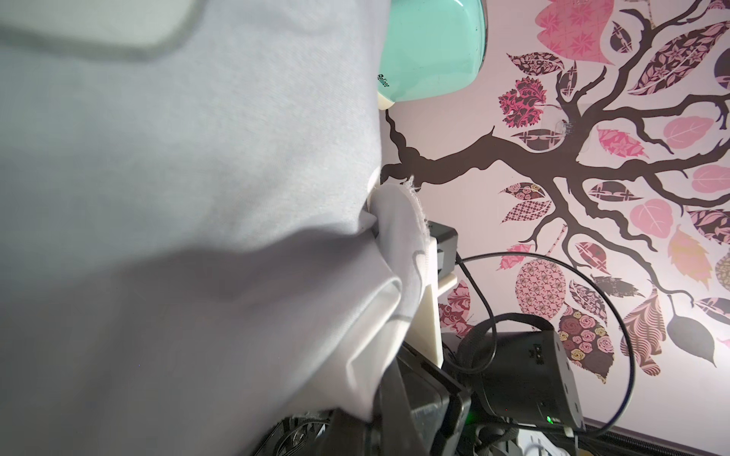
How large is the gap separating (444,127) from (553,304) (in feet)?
1.378

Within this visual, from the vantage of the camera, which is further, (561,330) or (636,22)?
(561,330)

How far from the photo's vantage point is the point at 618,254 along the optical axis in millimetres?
473

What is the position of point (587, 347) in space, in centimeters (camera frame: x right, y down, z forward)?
(45.3, 23.6, 51.8)

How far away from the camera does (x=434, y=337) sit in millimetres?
134

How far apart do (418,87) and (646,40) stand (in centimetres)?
38.4

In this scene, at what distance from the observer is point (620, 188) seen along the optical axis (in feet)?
1.501

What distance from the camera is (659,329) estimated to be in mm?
467

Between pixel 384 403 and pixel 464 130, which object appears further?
pixel 464 130

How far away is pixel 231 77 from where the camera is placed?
1.94 inches

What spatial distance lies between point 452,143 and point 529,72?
18.0 cm

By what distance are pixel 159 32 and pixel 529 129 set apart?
60.2 cm

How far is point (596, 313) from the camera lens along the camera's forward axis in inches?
19.76

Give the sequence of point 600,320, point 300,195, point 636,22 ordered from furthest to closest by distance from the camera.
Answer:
point 600,320 > point 636,22 > point 300,195

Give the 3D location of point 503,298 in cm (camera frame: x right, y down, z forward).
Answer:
(31.0, 15.7, 57.0)

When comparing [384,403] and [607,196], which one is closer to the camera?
[384,403]

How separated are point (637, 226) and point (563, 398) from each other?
1.546ft

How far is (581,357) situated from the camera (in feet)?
1.723

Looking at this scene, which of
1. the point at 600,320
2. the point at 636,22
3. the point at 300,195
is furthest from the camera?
the point at 600,320

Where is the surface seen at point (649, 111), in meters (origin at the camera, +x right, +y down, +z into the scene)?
(0.480, -0.177, 0.429)

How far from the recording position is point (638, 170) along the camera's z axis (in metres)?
0.444

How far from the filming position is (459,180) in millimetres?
571

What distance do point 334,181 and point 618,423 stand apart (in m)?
0.794
